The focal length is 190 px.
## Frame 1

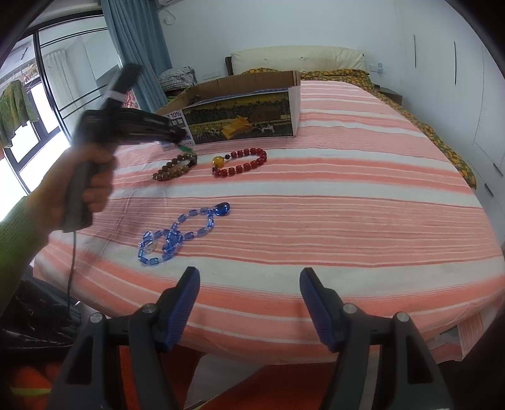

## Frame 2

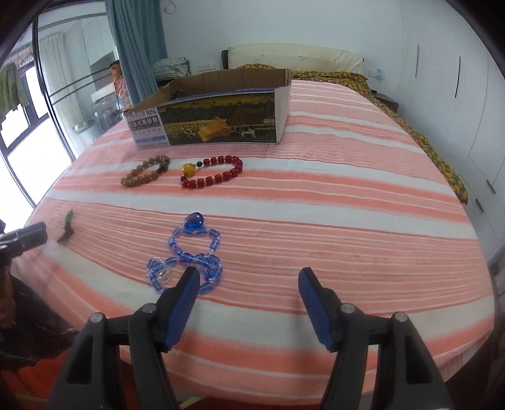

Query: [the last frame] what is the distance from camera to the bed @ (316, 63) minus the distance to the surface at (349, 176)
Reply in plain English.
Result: Estimated 1408 millimeters.
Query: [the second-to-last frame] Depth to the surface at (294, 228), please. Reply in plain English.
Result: 177 millimeters or so.
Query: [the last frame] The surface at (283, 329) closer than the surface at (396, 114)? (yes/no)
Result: Yes
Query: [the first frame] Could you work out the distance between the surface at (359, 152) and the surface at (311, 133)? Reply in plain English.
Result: Somewhere around 96 millimeters.
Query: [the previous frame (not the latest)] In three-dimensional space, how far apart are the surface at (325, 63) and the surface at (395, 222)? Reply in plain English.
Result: About 2476 millimeters apart.
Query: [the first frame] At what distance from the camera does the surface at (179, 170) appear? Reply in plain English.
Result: 281 millimeters or so.
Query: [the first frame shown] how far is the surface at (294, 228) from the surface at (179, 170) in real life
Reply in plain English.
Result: About 200 millimeters, straight-line.
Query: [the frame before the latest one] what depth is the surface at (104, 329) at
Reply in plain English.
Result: Maybe 54 millimeters.
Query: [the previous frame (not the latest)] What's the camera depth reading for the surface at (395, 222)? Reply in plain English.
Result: 155 millimeters.
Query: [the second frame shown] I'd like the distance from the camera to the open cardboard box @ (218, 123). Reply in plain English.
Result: The camera is 263 millimeters from the open cardboard box @ (218, 123).
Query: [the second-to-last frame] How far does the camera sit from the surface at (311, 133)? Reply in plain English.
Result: Somewhere near 303 millimeters.
